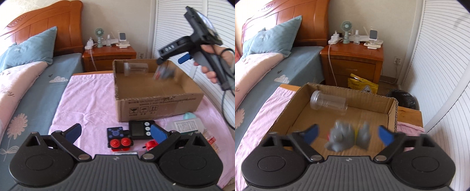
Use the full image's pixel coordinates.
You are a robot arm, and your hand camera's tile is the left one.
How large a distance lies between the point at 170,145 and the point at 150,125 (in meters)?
0.193

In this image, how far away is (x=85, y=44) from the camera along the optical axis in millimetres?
1089

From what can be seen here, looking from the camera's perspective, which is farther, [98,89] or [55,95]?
[55,95]

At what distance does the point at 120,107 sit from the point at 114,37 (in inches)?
45.94

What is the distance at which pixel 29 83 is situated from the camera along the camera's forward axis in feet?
1.773

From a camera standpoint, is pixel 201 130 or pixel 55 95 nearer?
pixel 201 130

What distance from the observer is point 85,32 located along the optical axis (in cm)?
103.5

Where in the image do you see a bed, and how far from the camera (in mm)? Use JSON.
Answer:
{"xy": [30, 89], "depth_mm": 531}

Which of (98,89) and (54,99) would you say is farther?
(54,99)

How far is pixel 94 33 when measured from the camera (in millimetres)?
1067

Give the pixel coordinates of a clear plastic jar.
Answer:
[136, 68]

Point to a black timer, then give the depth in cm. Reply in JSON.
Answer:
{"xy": [140, 130], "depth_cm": 24.7}

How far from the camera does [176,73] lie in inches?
14.83

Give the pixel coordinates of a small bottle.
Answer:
[211,141]

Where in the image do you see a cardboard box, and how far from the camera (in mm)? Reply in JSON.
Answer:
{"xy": [158, 106], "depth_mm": 243}

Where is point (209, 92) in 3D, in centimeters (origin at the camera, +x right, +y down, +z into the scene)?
(55.4, -3.9, 47.7)

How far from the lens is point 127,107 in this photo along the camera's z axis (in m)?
0.238

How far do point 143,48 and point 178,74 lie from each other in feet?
3.504

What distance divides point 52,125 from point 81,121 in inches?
3.43

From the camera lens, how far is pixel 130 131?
246mm

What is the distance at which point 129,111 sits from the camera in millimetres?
247

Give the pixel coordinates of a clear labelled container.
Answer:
(188, 126)

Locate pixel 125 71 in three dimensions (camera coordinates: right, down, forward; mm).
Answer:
(34, -104, 406)
